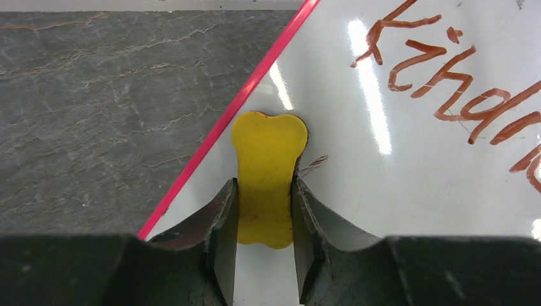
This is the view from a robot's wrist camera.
In this image, the depth of the writing at pixel (446, 83) is roughly 13.2cm.
Measured from the camera, the closer of the yellow bone-shaped eraser at pixel (268, 159) and the spot at (113, 182) is the yellow bone-shaped eraser at pixel (268, 159).
The distance from the camera to the spot at (466, 64) is 12.9cm.
